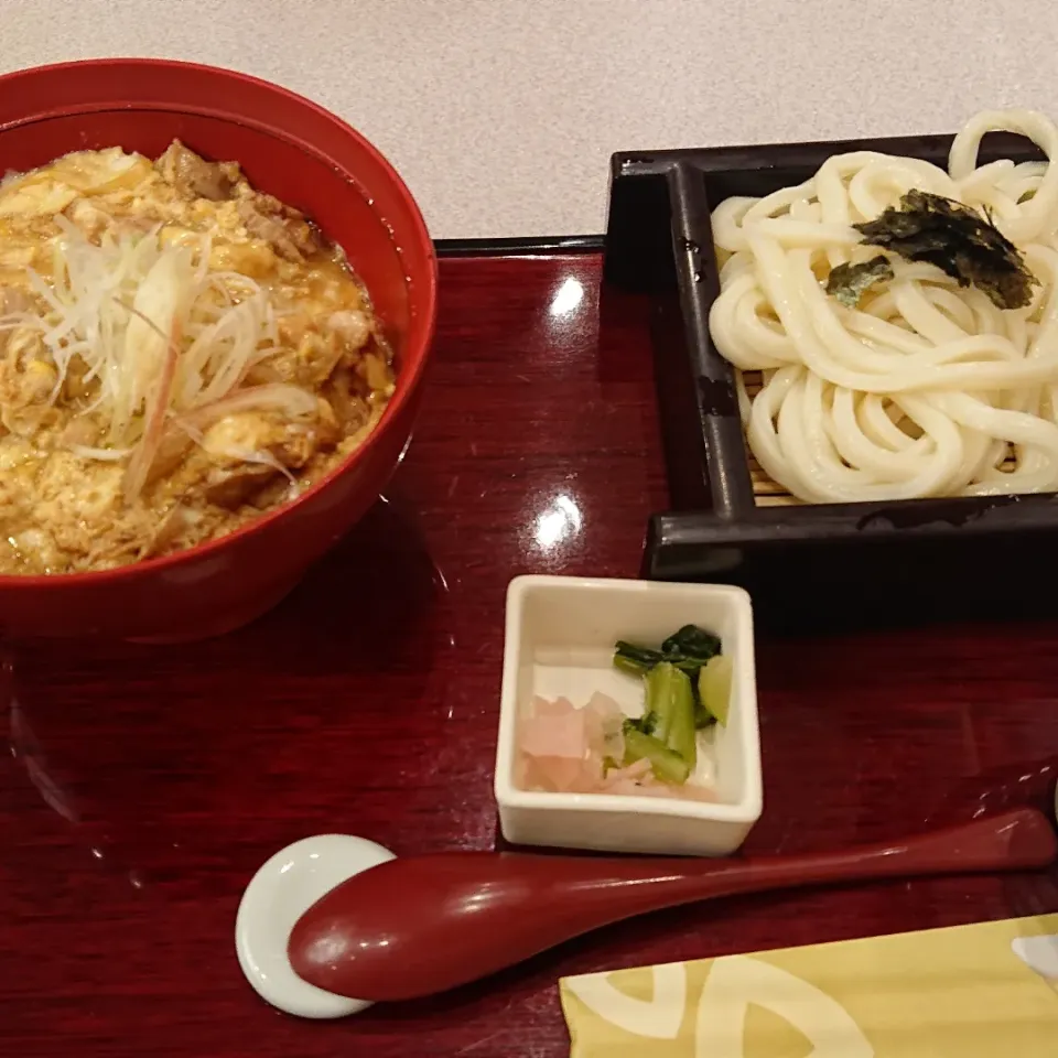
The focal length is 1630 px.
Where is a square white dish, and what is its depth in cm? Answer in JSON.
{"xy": [583, 668], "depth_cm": 46.2}
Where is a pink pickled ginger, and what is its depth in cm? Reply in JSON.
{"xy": [584, 753], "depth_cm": 43.0}
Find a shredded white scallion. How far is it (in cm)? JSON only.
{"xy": [148, 331], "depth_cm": 42.2}
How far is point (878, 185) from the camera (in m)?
0.505
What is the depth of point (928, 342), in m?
0.483
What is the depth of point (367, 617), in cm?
46.9
